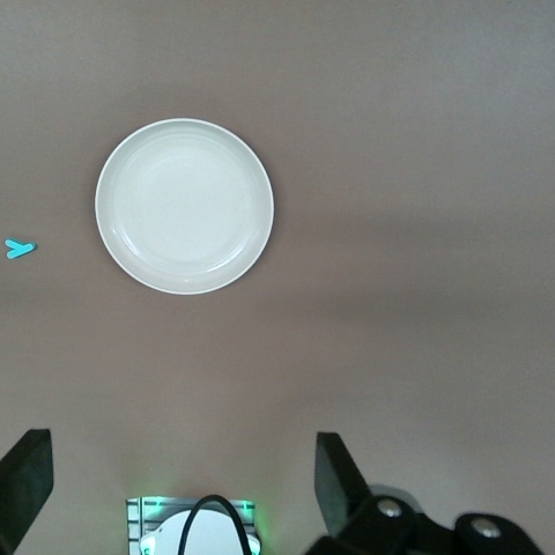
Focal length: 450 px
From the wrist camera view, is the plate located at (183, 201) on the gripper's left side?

yes

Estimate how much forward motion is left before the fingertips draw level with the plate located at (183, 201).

The plate located at (183, 201): 37 cm.

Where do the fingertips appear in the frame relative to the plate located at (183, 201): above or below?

The fingertips appear below the plate located at (183, 201) in the frame.

